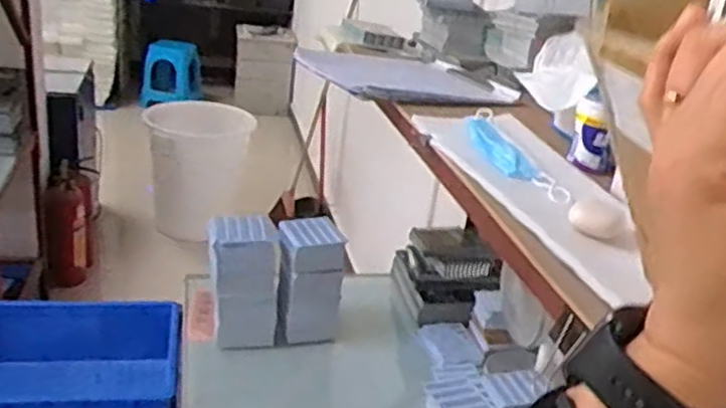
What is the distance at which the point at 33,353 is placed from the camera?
1.659 m

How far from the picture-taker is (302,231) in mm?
1540

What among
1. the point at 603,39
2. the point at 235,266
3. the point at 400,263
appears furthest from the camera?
the point at 400,263

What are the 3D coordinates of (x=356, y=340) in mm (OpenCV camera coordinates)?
(-14, 290, 1542)

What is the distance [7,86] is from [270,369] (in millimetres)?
1518

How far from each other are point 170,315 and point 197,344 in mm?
223

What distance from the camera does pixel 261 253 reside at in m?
1.444

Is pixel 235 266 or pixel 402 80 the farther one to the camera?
pixel 235 266

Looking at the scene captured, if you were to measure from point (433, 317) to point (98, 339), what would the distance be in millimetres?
775

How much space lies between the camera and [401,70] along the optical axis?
1200 millimetres

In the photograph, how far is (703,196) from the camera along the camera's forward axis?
0.224 meters

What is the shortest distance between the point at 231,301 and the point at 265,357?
0.131 meters

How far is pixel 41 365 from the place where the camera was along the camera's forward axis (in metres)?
1.658

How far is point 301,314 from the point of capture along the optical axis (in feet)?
4.900

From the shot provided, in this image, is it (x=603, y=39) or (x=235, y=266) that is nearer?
(x=603, y=39)

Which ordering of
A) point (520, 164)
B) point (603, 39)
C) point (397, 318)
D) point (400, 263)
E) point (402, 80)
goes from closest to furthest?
point (603, 39) → point (520, 164) → point (402, 80) → point (397, 318) → point (400, 263)

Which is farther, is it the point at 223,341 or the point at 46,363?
the point at 46,363

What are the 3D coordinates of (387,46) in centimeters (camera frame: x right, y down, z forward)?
(4.8, -30.8, 142.0)

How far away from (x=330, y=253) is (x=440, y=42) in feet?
1.542

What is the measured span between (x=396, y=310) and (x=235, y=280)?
40.9 cm

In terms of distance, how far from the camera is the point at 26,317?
1.626 metres

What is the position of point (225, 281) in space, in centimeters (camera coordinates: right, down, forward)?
(-27.0, 15.4, 142.9)

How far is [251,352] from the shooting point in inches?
57.07
